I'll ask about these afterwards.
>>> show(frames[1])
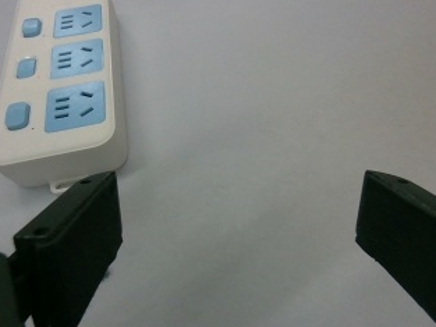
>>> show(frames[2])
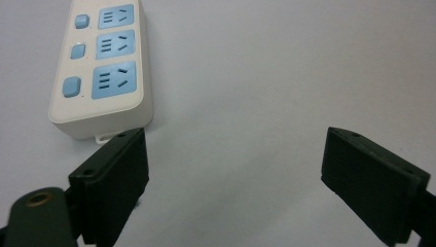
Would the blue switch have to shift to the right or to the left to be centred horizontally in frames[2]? right
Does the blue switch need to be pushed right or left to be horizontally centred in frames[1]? right
